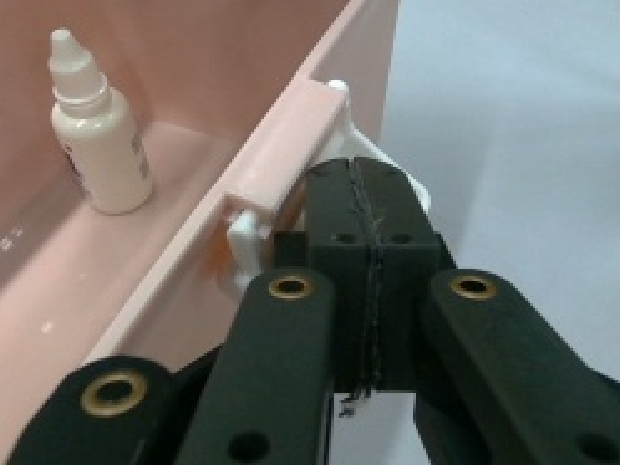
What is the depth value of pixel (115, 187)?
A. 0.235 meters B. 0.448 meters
A
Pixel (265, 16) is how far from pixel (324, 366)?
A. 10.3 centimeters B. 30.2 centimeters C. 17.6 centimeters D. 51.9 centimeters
C
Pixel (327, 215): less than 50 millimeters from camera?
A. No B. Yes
A
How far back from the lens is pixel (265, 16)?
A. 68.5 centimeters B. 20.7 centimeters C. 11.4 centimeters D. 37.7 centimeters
B
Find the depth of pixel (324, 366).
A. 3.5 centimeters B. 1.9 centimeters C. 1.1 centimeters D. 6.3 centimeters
D
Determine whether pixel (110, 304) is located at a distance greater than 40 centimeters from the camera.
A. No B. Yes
A
